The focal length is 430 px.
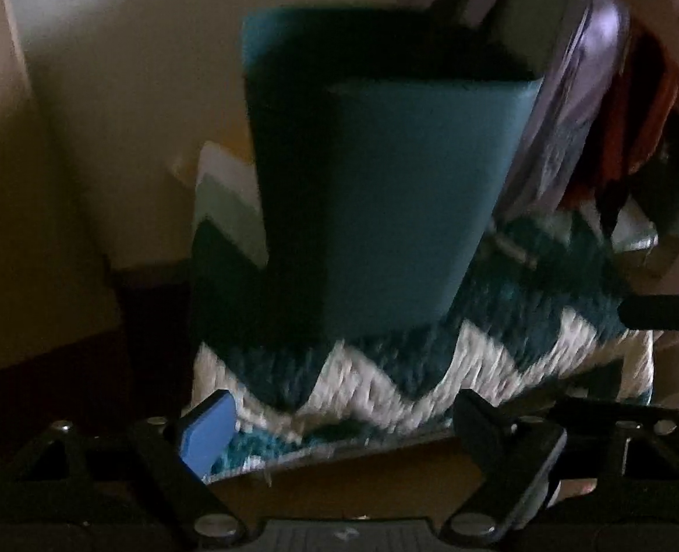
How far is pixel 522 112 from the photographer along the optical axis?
0.875 feet

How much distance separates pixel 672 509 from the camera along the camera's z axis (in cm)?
4.9

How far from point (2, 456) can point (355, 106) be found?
93.9cm

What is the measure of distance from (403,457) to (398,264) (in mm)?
500

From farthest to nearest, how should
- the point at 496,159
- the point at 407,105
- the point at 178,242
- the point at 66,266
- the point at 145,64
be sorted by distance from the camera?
1. the point at 178,242
2. the point at 66,266
3. the point at 145,64
4. the point at 496,159
5. the point at 407,105

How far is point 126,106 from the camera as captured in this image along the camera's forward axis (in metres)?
0.622

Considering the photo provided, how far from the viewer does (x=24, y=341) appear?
758 mm

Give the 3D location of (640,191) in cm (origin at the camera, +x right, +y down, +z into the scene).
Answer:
(71.6, -20.7, 85.1)

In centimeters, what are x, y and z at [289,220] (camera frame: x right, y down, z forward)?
(-3.6, -4.1, 31.9)

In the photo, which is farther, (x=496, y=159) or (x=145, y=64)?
(x=145, y=64)

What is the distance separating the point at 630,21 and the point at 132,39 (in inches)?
29.62

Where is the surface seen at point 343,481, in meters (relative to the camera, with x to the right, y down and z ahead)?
(0.007, 0.353, 0.696)

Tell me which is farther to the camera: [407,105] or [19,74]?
[19,74]

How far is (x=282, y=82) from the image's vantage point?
0.412m

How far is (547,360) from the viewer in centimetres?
48.8

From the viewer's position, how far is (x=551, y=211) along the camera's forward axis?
58.0cm

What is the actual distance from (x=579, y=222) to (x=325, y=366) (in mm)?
461

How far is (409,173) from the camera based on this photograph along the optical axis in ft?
0.929

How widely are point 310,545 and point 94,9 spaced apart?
0.709m

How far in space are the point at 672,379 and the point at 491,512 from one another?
1.153m

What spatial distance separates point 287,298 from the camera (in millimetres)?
401

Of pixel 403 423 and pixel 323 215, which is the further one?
pixel 403 423

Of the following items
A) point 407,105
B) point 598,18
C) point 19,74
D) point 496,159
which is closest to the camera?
point 407,105
